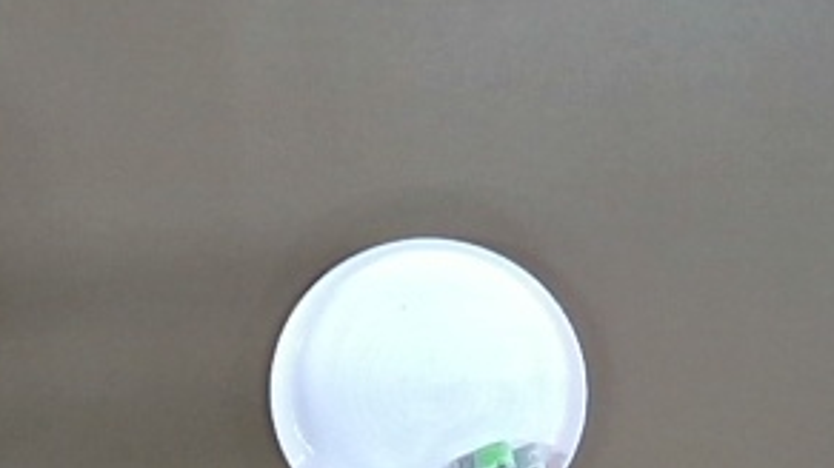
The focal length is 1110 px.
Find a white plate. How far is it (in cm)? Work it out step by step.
Position in the image: (424, 352)
Edge pixels: (272, 392), (586, 392)
Size in the image = 586 − 272 = 314 px
True size ≈ 18.4 cm
Distance = focal length × true size / size in the image = 1110 × 18.4 / 314 = 65.0 cm
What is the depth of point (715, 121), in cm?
63.3
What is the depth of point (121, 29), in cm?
64.0
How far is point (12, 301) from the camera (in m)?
0.666
